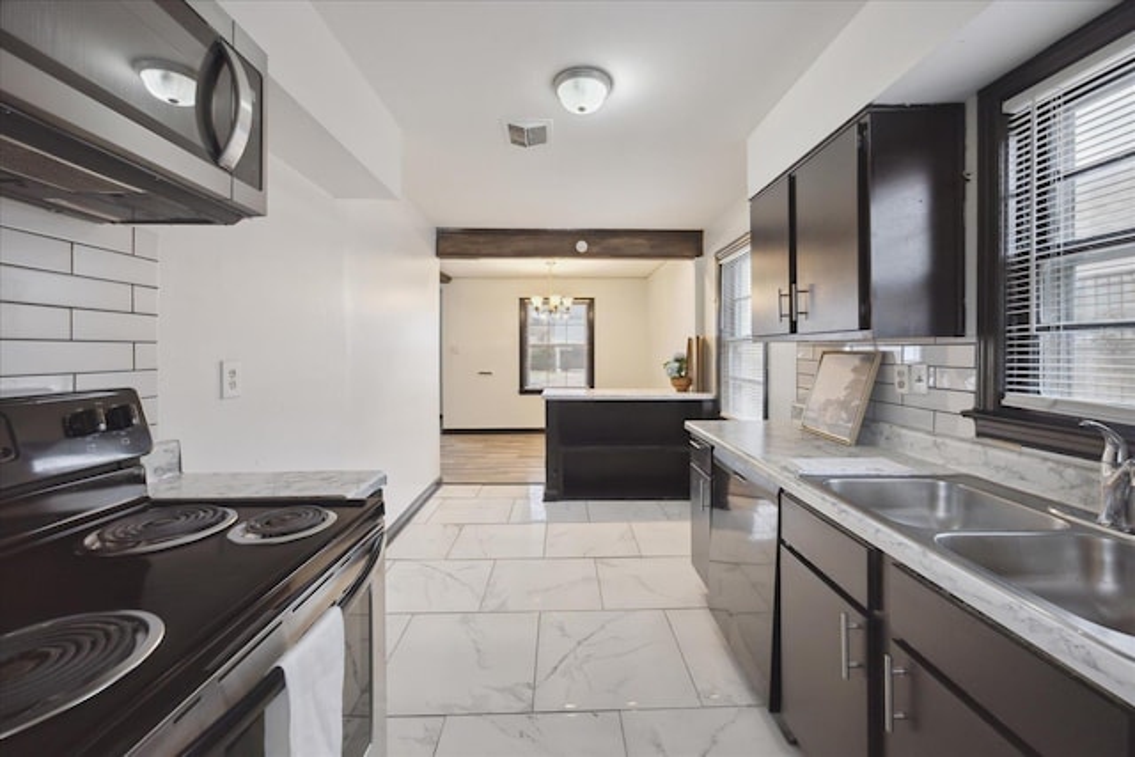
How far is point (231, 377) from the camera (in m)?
1.847
